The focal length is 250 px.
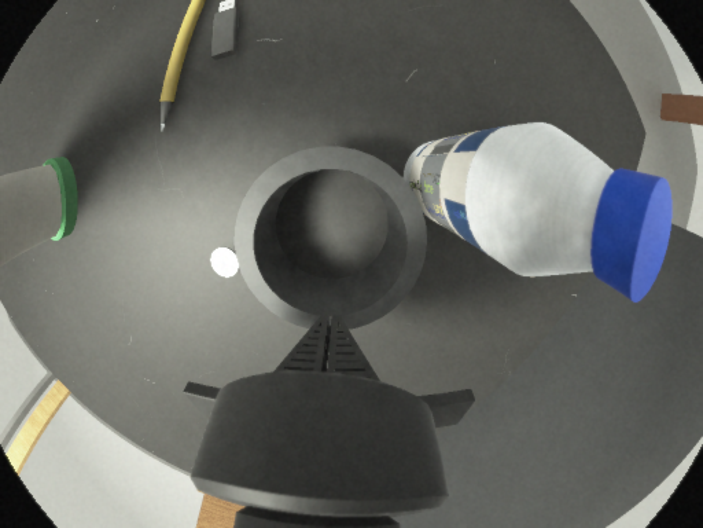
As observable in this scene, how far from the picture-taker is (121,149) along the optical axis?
122mm

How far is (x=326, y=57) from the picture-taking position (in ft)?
0.386

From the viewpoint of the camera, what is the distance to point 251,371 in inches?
8.19

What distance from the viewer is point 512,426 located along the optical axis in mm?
349

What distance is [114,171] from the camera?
0.128 m

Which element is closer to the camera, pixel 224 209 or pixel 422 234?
pixel 422 234

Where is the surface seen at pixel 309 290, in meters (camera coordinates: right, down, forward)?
(-0.026, 0.017, 0.152)

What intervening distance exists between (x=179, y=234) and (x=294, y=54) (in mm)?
153

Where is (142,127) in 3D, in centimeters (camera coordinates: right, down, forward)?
(-16.2, -10.6, 11.9)

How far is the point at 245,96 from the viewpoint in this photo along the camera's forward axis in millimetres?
124

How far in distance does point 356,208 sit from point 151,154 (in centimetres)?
16.4

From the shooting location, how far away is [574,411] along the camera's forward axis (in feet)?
0.823

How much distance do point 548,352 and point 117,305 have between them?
2.311 ft

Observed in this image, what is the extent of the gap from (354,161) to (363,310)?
7.6cm

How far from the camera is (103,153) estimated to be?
11.9 cm

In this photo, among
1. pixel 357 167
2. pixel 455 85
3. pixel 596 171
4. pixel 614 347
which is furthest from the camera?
pixel 614 347

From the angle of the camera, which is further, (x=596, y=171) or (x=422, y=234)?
(x=422, y=234)
